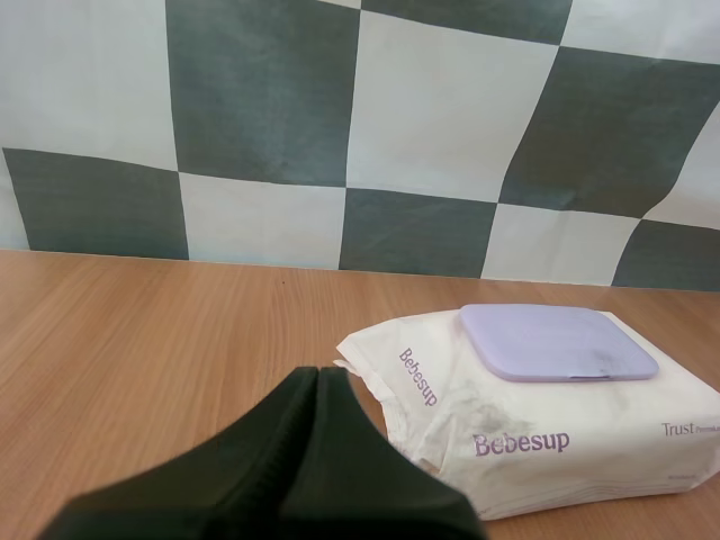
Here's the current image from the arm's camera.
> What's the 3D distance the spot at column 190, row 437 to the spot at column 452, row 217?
310 millimetres.
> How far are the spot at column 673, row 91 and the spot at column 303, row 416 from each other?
417 millimetres.
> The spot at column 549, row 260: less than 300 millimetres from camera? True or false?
False.
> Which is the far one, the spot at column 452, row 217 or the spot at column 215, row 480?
The spot at column 452, row 217.
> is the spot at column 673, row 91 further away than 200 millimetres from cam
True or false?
True.
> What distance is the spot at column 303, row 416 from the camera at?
96 millimetres.
